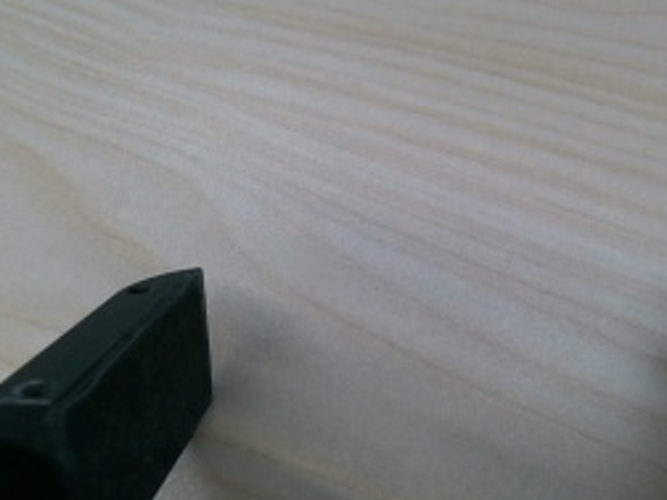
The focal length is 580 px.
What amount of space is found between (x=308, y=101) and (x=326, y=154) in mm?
16

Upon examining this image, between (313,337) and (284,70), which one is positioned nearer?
(313,337)

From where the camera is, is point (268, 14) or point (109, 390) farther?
point (268, 14)

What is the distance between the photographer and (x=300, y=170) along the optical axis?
4.85 inches

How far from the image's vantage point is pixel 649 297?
0.332 feet

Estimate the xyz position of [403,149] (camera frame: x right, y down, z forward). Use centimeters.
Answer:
(1.5, -2.2, 12.3)

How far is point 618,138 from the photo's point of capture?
11.9cm

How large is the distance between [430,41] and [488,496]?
10.3cm

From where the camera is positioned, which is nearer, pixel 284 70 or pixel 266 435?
pixel 266 435

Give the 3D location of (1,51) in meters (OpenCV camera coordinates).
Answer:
(-0.080, -0.048, 0.149)

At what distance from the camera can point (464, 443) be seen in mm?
93

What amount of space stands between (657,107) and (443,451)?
0.09m

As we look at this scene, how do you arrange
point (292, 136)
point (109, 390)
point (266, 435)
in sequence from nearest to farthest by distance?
point (109, 390)
point (266, 435)
point (292, 136)

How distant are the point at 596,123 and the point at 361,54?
5.7 cm

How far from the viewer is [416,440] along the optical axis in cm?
9.4

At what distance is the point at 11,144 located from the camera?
0.13 metres

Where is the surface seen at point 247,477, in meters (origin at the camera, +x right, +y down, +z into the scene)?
(-0.013, 0.037, 0.094)

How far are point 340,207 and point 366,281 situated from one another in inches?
0.69

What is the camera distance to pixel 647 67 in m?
0.13

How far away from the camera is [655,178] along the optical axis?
0.372ft

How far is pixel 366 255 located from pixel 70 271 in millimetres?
57

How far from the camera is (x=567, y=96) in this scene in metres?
0.13

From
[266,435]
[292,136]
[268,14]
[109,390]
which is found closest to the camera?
[109,390]
